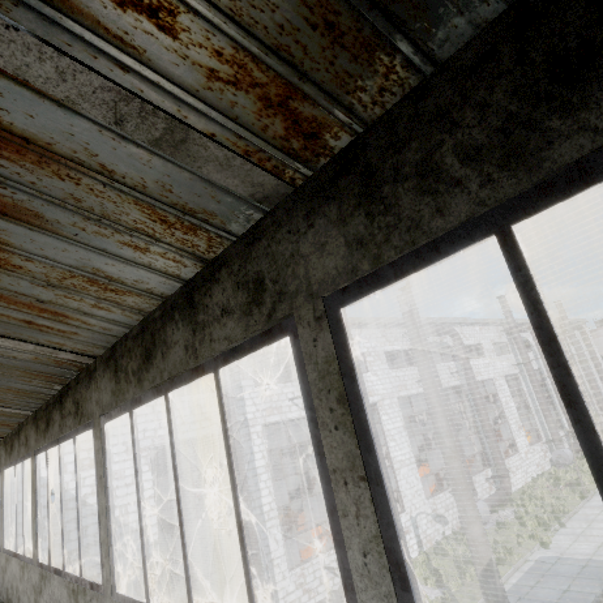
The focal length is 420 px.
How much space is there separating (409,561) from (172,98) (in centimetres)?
194

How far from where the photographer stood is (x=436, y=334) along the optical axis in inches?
1004

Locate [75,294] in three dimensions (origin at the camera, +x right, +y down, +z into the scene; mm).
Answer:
(-1662, -57, 3023)

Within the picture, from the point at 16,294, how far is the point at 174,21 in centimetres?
255

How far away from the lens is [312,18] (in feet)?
4.37

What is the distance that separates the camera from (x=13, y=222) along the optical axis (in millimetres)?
2286

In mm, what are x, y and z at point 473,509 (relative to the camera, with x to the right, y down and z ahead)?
(3514, 4260, 8791)

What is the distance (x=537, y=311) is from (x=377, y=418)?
2120 centimetres

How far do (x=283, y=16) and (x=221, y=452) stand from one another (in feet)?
116

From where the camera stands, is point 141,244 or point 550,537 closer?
point 141,244

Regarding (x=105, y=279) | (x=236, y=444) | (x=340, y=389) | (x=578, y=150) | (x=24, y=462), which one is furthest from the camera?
(x=236, y=444)

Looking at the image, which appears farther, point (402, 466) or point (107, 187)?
point (402, 466)

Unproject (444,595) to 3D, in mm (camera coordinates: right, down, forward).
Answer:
(4734, 9762, 14298)

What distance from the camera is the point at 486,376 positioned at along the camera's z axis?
2983cm

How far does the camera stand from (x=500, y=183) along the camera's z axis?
4.23 ft

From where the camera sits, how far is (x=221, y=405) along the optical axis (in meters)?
2.44

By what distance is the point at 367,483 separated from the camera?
1.64m

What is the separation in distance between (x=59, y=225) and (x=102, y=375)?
2.14m

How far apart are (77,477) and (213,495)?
31.6 meters

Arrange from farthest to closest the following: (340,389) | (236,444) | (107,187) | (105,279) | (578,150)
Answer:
(236,444), (105,279), (107,187), (340,389), (578,150)

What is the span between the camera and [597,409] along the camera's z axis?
4213cm

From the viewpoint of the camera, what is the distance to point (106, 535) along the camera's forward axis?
377 centimetres
